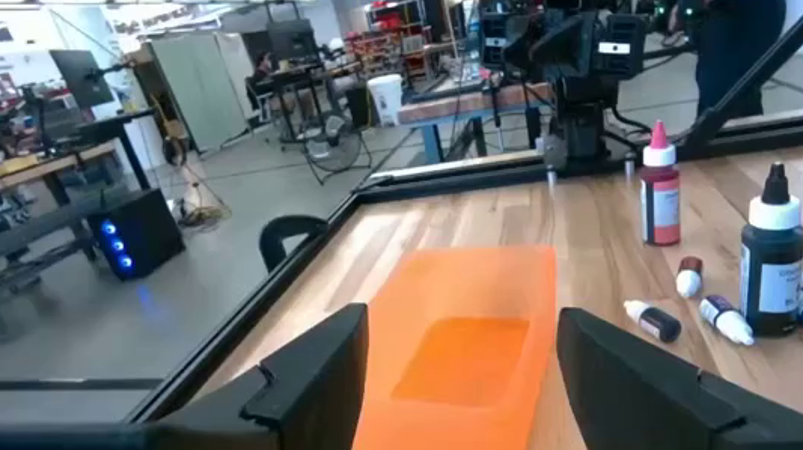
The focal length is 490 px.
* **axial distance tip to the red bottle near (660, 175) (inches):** 13.9
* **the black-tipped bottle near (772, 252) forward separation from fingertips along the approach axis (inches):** 7.6
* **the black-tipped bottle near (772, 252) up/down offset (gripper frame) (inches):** down 2.1
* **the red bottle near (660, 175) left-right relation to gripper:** right
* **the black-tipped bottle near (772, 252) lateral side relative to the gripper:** right
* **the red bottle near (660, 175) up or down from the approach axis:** down
